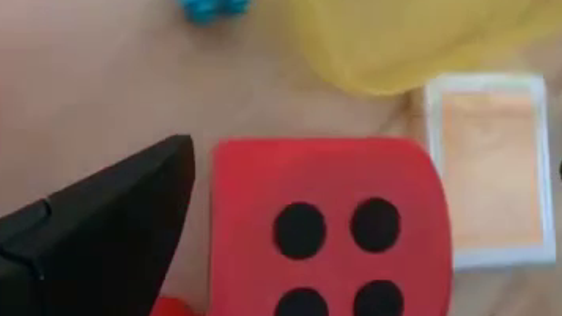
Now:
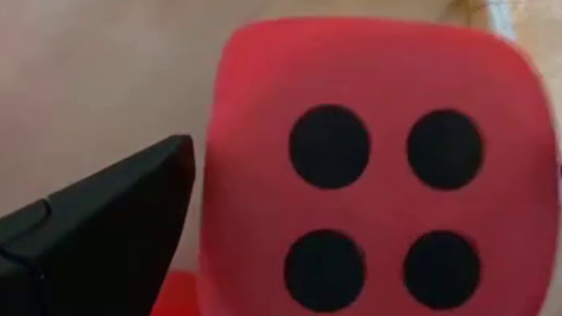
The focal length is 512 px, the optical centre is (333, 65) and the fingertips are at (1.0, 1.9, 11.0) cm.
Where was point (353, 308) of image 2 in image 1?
out of view
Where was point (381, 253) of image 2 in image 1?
[337, 299]
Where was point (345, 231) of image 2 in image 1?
[312, 287]
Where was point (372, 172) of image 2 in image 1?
[328, 245]
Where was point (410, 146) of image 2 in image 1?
[352, 225]
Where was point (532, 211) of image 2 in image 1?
[434, 264]
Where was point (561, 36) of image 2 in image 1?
[474, 145]
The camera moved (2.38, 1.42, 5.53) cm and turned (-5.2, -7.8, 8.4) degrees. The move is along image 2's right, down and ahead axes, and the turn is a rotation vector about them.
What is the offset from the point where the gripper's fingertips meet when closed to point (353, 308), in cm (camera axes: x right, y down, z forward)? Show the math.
Match in image 1: out of view, so can't triangulate
Estimated depth ≈ 9.2 cm
Right of the camera = (x - centre x) × depth / focal length = (353 - 333) × 9.2 / 512 = 0.4 cm
Down from the camera = (y - centre y) × depth / focal length = (308 - 65) × 9.2 / 512 = 4.4 cm
Offset = (right, down, depth) - fingertips = (0.4, 4.4, 9.2) - (1.0, 1.9, 11.0) = (-0.6, 2.5, -1.8) cm
If I closed now, would that point be between the fingertips? maybe
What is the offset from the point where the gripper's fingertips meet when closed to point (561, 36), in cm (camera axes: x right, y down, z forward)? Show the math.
Match in image 1: (474, 145)
Lens distortion: small
With the camera's turn undone = (474, 145) rotated by (5.2, 7.8, -8.4) degrees = (558, 73)
Parallax in y = 73 - 36 = 37 px
Pixels from centre = 73 - 65 = 8 px
Depth = (focal length × move down - pixels from centre × move ahead) / parallax = (512 × 1.42 - 8 × 5.53) / 37 = (727.04 - 44.24) / 37 = 682.8 / 37 = 18.5 cm
Right of the camera = (x - centre x) × depth / focal length = (561 - 333) × 18.5 / 512 = 8.2 cm
Down from the camera = (y - centre y) × depth / focal length = (36 - 65) × 18.5 / 512 = -1.0 cm
Offset = (right, down, depth) - fingertips = (8.2, -1.0, 18.5) - (1.0, 1.9, 11.0) = (7.2, -2.9, 7.5) cm
If I closed now, would that point be between the fingertips? no
